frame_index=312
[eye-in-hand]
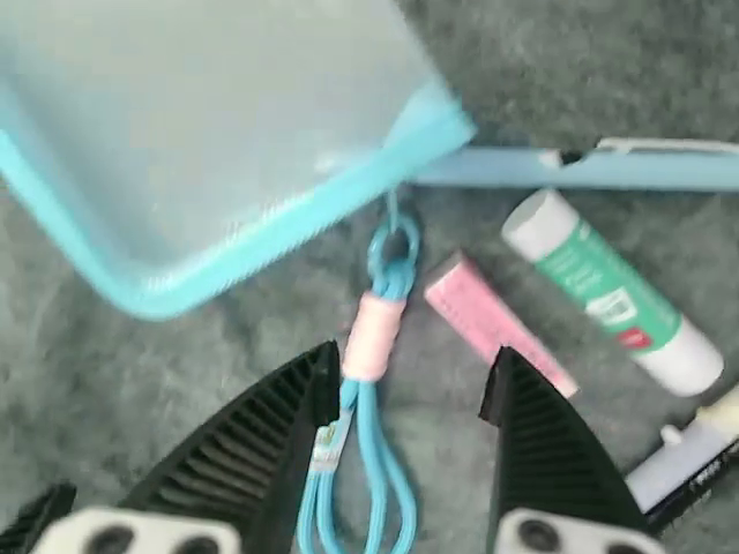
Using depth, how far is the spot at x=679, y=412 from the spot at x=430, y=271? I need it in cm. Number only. 10.3
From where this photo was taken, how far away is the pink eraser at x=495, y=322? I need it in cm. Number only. 16.6
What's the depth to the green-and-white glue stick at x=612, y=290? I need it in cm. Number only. 15.6
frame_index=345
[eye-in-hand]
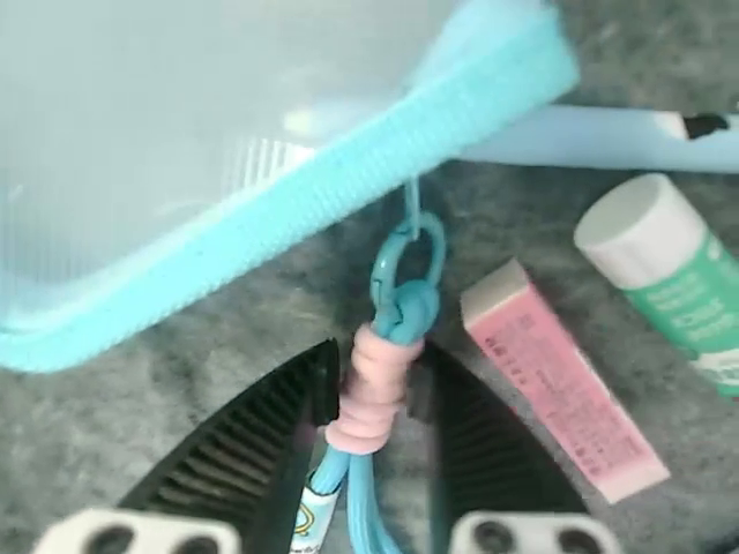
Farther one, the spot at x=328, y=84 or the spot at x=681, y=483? spot at x=681, y=483
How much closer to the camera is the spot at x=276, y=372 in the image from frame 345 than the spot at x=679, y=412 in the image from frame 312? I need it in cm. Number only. 7.6
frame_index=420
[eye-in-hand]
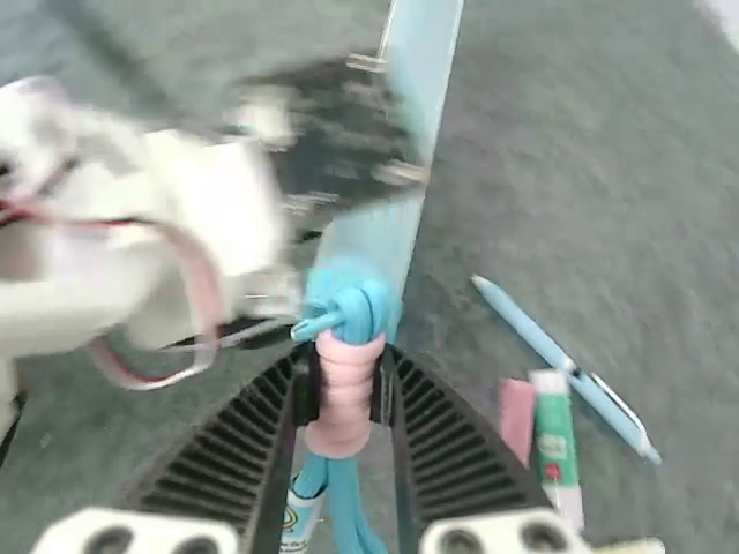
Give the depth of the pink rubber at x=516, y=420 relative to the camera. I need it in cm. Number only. 27.8
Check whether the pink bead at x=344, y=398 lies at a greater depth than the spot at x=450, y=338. No
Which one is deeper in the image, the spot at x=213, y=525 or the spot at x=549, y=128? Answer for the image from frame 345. spot at x=549, y=128
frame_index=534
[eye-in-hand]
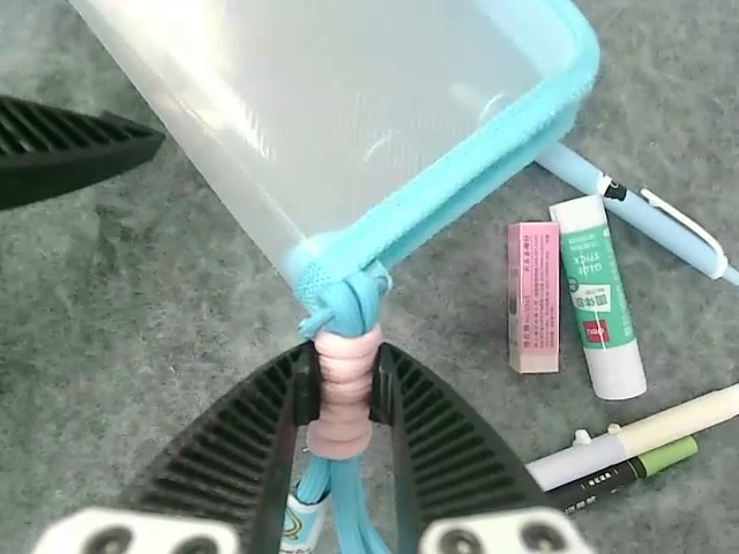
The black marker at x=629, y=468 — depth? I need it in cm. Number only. 21.3
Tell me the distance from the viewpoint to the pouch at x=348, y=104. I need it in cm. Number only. 18.2
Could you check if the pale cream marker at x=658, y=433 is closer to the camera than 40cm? Yes
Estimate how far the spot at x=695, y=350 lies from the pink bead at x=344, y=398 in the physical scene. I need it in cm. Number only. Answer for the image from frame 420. 28.3
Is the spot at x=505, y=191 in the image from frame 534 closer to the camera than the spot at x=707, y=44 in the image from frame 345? No
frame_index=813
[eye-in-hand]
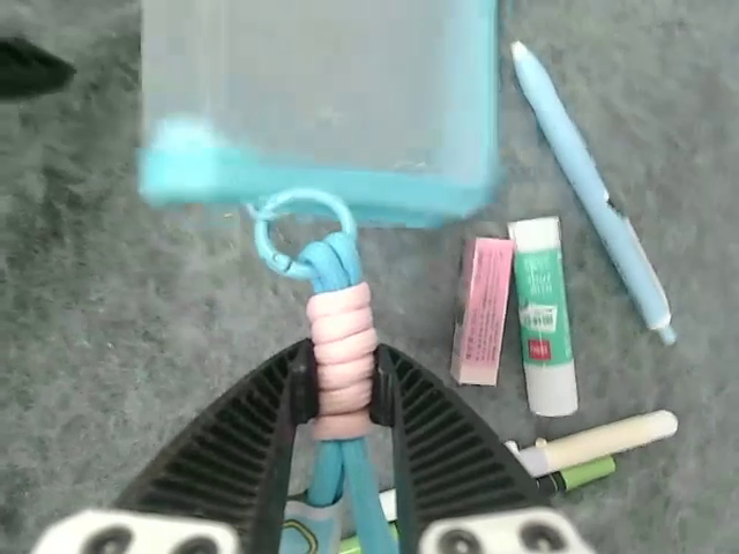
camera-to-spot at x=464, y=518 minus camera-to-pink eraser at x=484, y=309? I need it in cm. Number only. -12.8
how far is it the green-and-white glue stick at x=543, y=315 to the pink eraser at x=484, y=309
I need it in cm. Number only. 2.4
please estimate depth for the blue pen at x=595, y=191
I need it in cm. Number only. 21.8
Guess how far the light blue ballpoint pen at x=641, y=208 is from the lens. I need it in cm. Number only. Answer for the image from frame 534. 21.3
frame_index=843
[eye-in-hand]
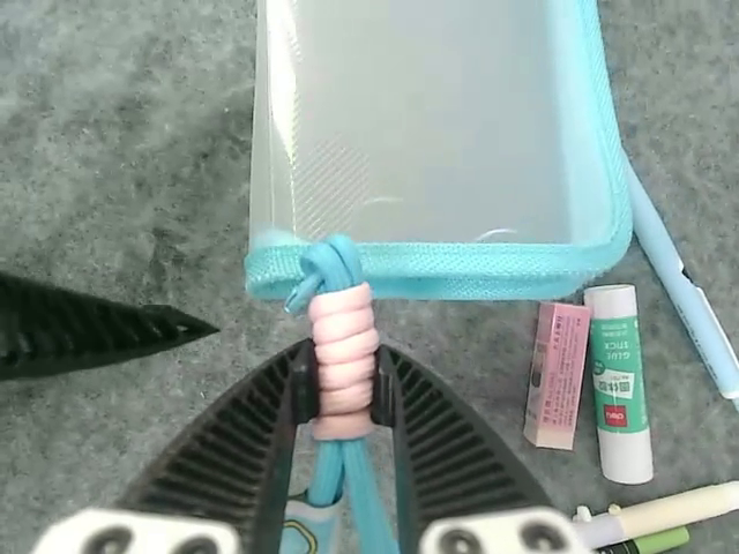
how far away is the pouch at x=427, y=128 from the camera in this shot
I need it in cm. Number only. 21.7
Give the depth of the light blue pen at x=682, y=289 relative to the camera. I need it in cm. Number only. 22.3
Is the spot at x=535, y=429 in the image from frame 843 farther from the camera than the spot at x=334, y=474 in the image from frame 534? Yes
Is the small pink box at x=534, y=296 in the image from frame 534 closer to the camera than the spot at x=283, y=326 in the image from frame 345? No
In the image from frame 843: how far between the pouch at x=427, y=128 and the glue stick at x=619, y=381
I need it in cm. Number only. 13.0
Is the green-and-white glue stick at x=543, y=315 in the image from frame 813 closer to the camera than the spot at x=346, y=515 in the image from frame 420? No
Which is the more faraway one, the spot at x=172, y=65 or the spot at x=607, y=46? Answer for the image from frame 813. spot at x=607, y=46
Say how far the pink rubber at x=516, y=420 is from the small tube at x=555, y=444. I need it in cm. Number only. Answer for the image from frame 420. 2.5
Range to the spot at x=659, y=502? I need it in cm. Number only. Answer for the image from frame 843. 22.7
